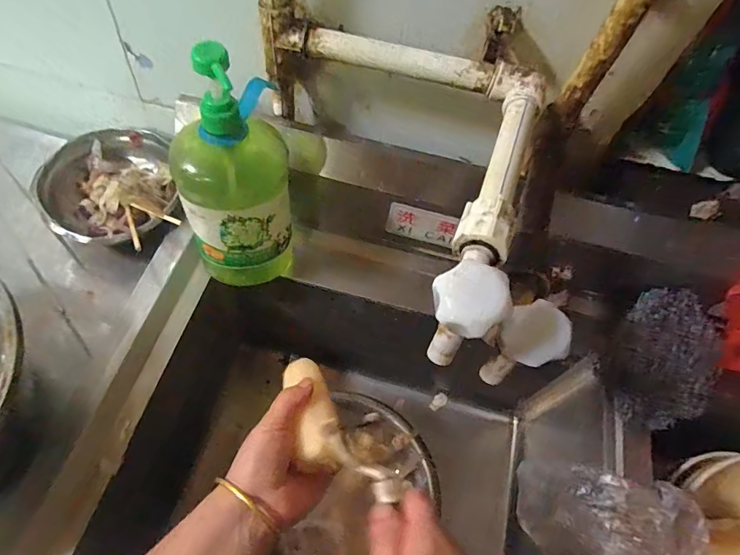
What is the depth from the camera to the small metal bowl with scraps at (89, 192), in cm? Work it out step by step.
Opposite edges: (32, 190), (176, 190)
Real size across the view ≈ 20.3 cm
Apparent size = 176 - 32 = 144 px
Focal length ≈ 440 px
Depth = focal length · real size / apparent size = 440 · 20.3 / 144 = 62.0 cm
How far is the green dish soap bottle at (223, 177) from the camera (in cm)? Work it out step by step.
Opposite edges: (200, 41), (261, 284)
Real size across the view ≈ 26.5 cm
Apparent size = √((261 - 200)² + (284 - 41)²) = 251 px
Depth = focal length · real size / apparent size = 440 · 26.5 / 251 = 46.5 cm
